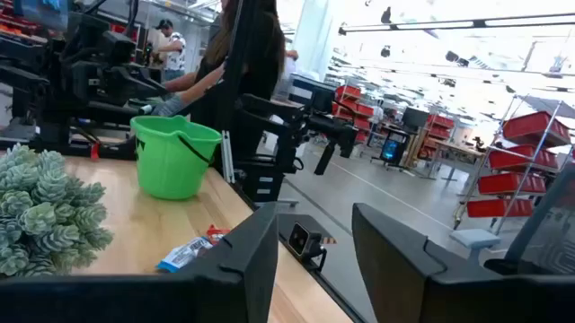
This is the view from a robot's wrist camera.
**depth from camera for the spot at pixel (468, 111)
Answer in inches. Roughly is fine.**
Looks like 167 inches.

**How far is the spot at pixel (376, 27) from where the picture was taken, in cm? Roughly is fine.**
About 485 centimetres.

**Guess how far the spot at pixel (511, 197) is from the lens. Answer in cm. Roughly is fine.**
272 centimetres or so.

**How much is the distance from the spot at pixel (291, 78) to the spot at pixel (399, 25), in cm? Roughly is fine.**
About 302 centimetres.

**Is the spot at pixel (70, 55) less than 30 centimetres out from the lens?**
no

